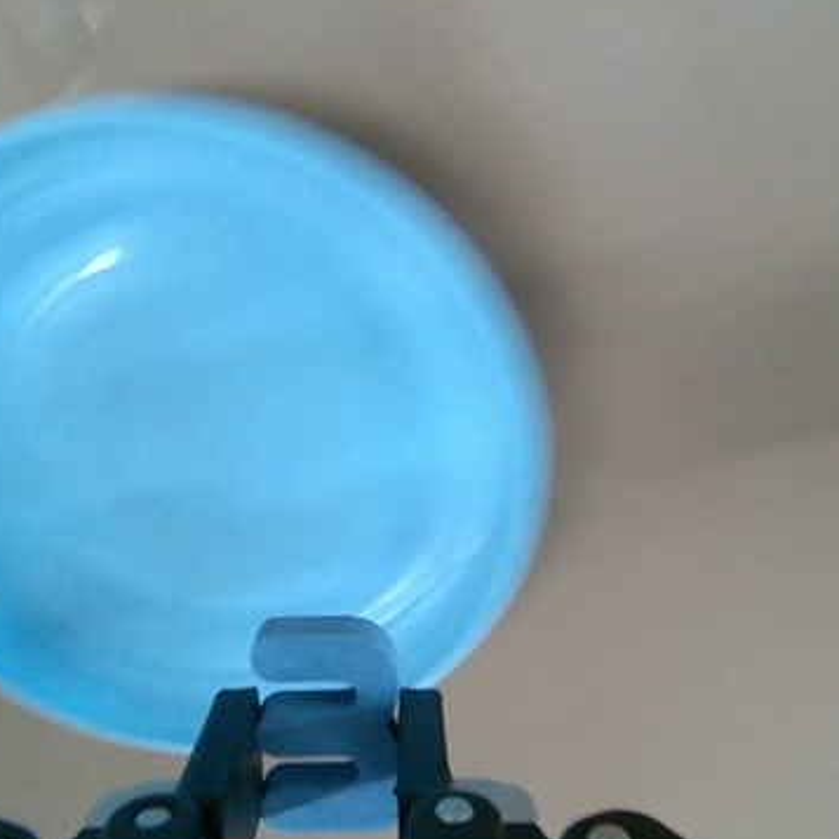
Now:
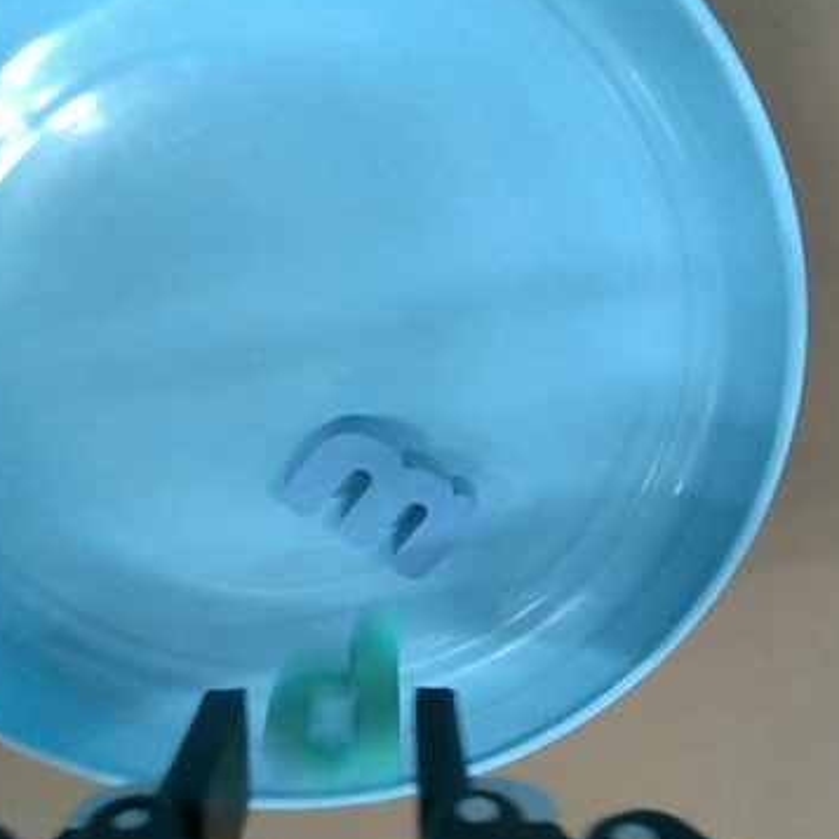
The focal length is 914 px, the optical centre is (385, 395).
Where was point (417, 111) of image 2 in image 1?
[302, 274]
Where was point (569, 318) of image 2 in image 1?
[418, 404]
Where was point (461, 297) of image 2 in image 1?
[343, 391]
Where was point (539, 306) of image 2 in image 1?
[396, 396]
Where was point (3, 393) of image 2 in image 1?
[37, 464]
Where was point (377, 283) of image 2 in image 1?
[285, 384]
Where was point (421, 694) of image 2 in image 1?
on the gripper
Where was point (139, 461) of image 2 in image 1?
[132, 509]
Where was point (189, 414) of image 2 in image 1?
[164, 476]
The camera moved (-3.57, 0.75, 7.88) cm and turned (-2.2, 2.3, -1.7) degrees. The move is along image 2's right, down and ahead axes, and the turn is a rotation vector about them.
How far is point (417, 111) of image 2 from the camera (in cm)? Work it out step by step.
In image 1: (302, 274)
Lens distortion: small
Corrected for the turn = (302, 274) rotated by (2.2, -2.3, 1.7) degrees = (268, 234)
Shift in x = 268 - 417 = -149 px
Pixels from centre = 268 - 385 = -117 px
Depth = (focal length * move right - pixels from centre * move ahead) / shift = (914 * (-3.57) - (-117) * 7.88) / (-149) = (-3262.98 - (-921.96)) / (-149) = -2341.02 / (-149) = 15.7 cm
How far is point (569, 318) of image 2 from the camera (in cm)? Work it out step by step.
In image 1: (418, 404)
Lens distortion: small
Corrected for the turn = (418, 404) rotated by (2.2, -2.3, 1.7) degrees = (382, 369)
Shift in x = 382 - 569 = -187 px
Pixels from centre = 382 - 385 = -3 px
Depth = (focal length * move right - pixels from centre * move ahead) / shift = (914 * (-3.57) - (-3) * 7.88) / (-187) = (-3262.98 - (-23.64)) / (-187) = -3239.34 / (-187) = 17.3 cm
